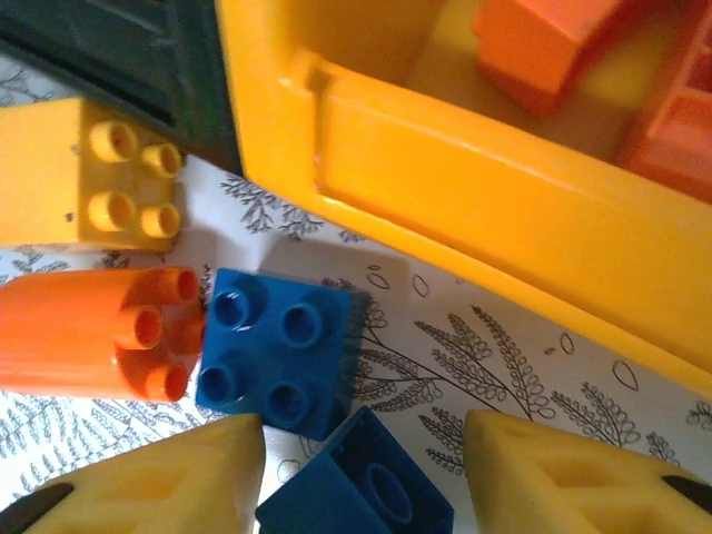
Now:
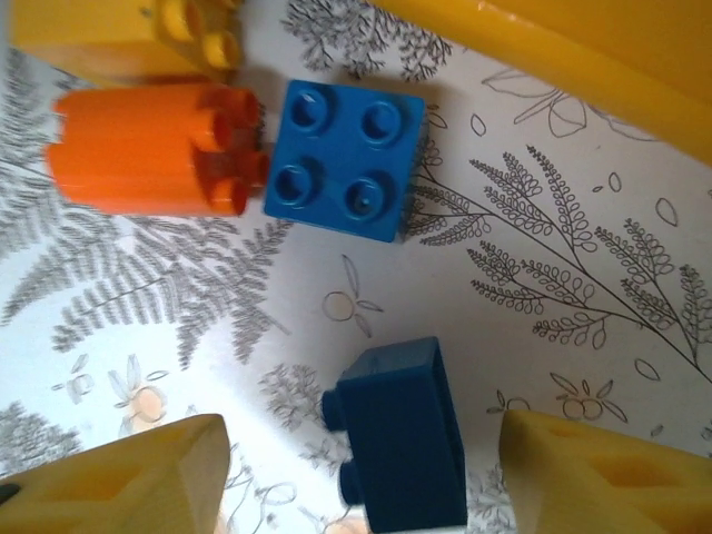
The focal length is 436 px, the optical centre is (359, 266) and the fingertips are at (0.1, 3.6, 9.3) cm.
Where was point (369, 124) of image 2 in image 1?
[291, 325]
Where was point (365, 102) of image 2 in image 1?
[289, 300]
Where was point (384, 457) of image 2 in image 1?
out of view
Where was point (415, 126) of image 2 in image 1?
[343, 319]
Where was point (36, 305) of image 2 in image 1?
out of view
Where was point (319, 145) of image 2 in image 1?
[249, 336]
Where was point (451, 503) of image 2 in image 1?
out of view
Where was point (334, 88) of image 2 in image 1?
[260, 279]
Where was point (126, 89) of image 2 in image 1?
[59, 278]
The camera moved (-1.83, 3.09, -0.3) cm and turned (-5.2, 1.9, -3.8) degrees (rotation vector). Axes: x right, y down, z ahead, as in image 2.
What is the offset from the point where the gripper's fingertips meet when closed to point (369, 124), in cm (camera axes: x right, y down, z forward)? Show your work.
Same point in image 1: (291, 325)
Lens distortion: small
Without the rotation = (291, 325) rotated by (5.2, -1.9, 3.8) degrees = (274, 280)
Disparity in y = 280 - 124 = 156 px
Pixels from centre = 280 - 266 = 14 px
Depth = (focal length × move down - pixels from centre × move ahead) / disparity = (436 × 3.09 - 14 × (-0.3)) / 156 = (1347.24 - (-4.2)) / 156 = 1351.44 / 156 = 8.7 cm
Right of the camera = (x - centre x) × depth / focal length = (369 - 359) × 8.7 / 436 = 0.2 cm
Down from the camera = (y - centre y) × depth / focal length = (124 - 266) × 8.7 / 436 = -2.8 cm
From the fingertips = (right, down, depth) - fingertips = (0.2, -2.8, 8.7) - (0.1, 3.6, 9.3) = (0.1, -6.4, -0.6) cm
Is that point where the fingertips would close? no
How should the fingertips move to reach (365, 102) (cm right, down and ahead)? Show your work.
Same point in image 1: (289, 300)
Lens distortion: small
Without the rotation = (289, 300) rotated by (5.2, -1.9, 3.8) degrees = (273, 255)
Disparity in y = 255 - 102 = 153 px
Pixels from centre = 255 - 266 = -11 px
Depth = (focal length × move down - pixels from centre × move ahead) / disparity = (436 × 3.09 - (-11) × (-0.3)) / 153 = (1347.24 - 3.3) / 153 = 1343.94 / 153 = 8.8 cm
Right of the camera = (x - centre x) × depth / focal length = (365 - 359) × 8.8 / 436 = 0.1 cm
Down from the camera = (y - centre y) × depth / focal length = (102 - 266) × 8.8 / 436 = -3.3 cm
From the fingertips = (right, down, depth) - fingertips = (0.1, -3.3, 8.8) - (0.1, 3.6, 9.3) = (0.0, -6.9, -0.5) cm
Is that point where the fingertips would close? no
